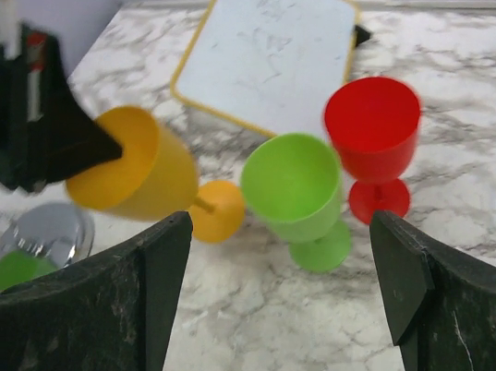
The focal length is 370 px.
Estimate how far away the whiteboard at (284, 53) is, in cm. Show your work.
Real span ≈ 20.9 cm
Opposite edges: (201, 20), (345, 78)
Span in pixels = √((345 − 201)² + (78 − 20)²) = 155 px
Depth = focal length × real span / span in pixels = 370 × 20.9 / 155 = 49.9 cm
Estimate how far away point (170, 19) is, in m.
0.73
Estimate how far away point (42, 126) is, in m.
0.22
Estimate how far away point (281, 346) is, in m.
0.39
